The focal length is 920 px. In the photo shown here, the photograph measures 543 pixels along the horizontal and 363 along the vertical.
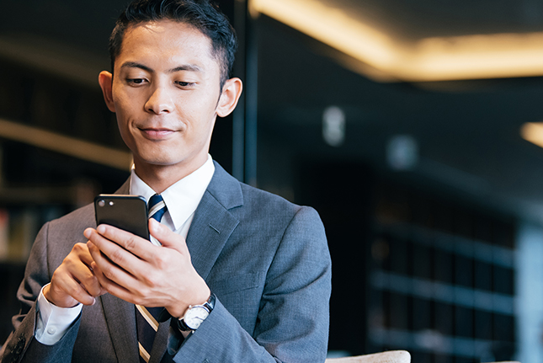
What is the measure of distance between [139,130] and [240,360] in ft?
1.35

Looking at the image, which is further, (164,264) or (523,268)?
(523,268)

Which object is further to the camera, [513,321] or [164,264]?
[513,321]

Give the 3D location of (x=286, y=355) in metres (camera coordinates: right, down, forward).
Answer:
(0.02, 0.24, 1.29)

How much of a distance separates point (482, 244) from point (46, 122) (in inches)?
220

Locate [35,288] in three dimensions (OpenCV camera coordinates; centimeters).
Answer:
(-39, 18, 151)

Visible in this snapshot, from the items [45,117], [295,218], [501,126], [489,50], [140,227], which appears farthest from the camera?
[501,126]

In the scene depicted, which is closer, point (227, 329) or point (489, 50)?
point (227, 329)

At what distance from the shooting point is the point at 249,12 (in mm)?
4027

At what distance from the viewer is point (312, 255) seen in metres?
1.44

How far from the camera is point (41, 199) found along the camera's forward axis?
5007 mm

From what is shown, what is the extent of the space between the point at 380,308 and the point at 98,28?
491 cm

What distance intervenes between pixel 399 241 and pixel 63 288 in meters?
7.37

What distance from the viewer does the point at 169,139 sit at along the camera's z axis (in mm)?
1414

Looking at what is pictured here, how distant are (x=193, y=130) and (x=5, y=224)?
401cm

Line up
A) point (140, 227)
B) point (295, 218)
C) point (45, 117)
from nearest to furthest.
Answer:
point (140, 227), point (295, 218), point (45, 117)

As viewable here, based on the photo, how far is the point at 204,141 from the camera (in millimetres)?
1469

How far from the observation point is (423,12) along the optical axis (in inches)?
214

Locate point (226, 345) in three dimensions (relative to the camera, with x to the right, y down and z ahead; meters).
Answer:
(-0.06, 0.21, 1.18)

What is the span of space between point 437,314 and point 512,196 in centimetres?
133

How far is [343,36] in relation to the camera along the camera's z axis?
5.89 meters

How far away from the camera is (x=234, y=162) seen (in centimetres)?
363

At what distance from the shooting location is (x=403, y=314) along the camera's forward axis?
842cm
